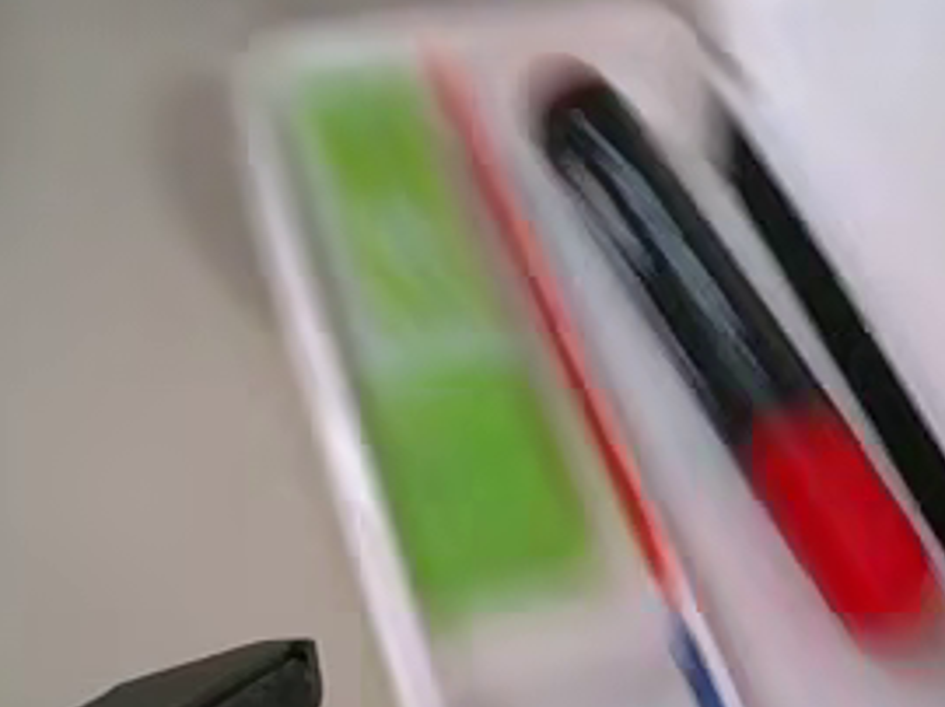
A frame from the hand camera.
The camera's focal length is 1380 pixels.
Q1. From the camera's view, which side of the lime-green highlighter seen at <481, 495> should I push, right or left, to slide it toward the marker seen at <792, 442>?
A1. Left.

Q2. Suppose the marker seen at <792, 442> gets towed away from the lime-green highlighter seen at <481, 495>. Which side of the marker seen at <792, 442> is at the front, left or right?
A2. Right.

